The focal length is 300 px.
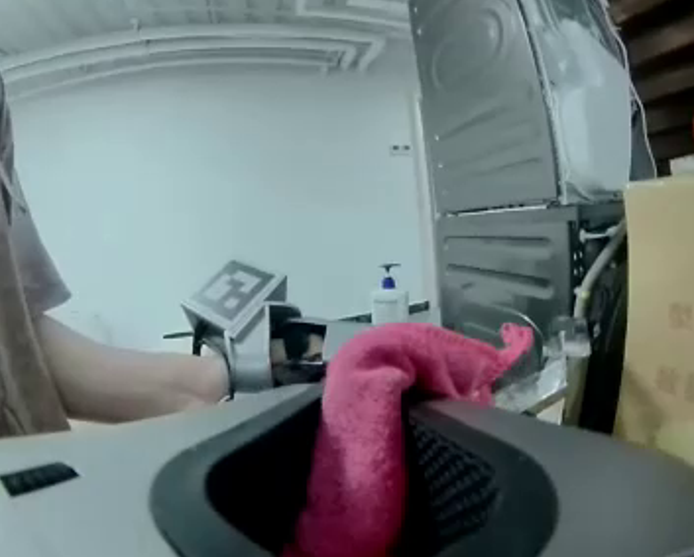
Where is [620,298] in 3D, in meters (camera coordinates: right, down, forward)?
(0.661, 0.069, 0.570)

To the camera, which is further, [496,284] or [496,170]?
[496,284]

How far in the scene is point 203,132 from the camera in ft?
6.480

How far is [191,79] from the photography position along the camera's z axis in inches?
73.88

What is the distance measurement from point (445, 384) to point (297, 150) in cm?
235.9

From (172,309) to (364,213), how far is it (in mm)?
1695

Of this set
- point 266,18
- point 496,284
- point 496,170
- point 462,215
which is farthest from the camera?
point 266,18

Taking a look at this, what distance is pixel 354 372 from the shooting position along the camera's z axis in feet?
0.318

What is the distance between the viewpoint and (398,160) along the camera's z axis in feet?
7.859

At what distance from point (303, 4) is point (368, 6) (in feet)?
1.411

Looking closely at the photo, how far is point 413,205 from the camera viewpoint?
2.482 metres

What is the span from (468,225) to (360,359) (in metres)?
0.828

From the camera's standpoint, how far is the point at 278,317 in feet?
0.693

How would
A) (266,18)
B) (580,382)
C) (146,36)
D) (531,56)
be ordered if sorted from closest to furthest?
(580,382)
(531,56)
(146,36)
(266,18)

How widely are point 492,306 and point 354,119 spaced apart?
2066mm

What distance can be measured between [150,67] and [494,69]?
2466 mm

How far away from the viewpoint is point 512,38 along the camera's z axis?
19.82 inches

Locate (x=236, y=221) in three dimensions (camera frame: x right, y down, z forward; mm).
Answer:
(-833, -417, 2133)

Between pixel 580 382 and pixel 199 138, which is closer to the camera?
pixel 580 382

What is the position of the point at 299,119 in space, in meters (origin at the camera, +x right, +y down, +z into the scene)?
(-0.387, -1.265, 2.144)

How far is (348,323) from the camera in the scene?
0.206m

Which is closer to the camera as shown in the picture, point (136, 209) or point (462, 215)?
point (462, 215)

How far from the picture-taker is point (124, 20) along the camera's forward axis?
4.551 ft
